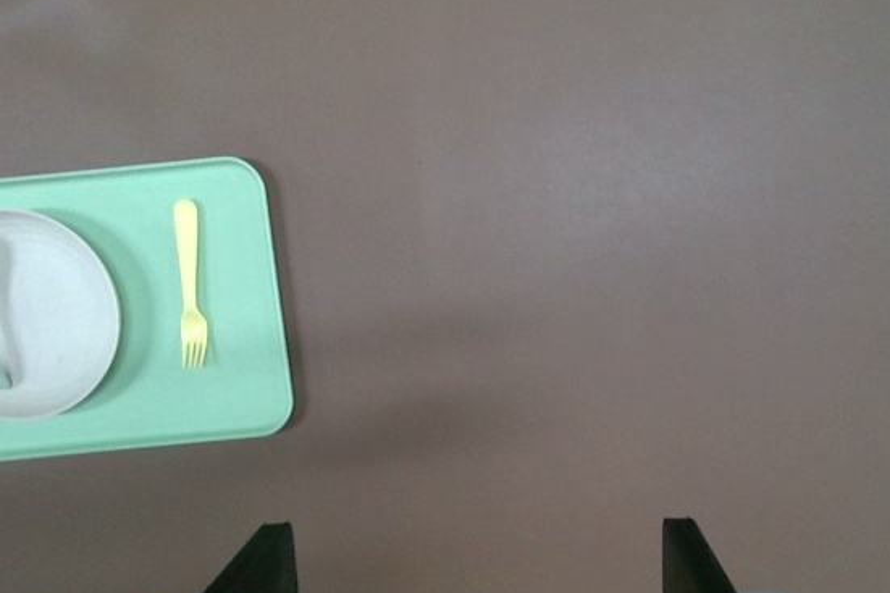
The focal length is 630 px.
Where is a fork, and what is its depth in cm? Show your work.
Position in the image: (184, 210)
Edges: (187, 199), (196, 367)
Size in pixels = √((196 - 187)² + (367 - 199)²) = 168 px
Real size ≈ 15.9 cm
Distance from the camera = focal length · real size / size in pixels = 630 · 15.9 / 168 = 59.6 cm
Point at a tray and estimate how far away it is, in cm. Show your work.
Position in the image: (152, 403)
Edges: (121, 168), (148, 445)
Size in pixels = √((148 - 121)² + (445 - 168)²) = 278 px
Real size ≈ 26.6 cm
Distance from the camera = focal length · real size / size in pixels = 630 · 26.6 / 278 = 60.3 cm
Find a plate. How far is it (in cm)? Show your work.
Position in the image: (58, 299)
Edges: (59, 223), (59, 412)
Size in pixels = 412 - 223 = 189 px
Real size ≈ 18.0 cm
Distance from the camera = focal length · real size / size in pixels = 630 · 18.0 / 189 = 60.0 cm
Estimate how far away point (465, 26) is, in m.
0.567
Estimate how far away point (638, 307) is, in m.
0.594
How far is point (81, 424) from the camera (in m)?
0.603
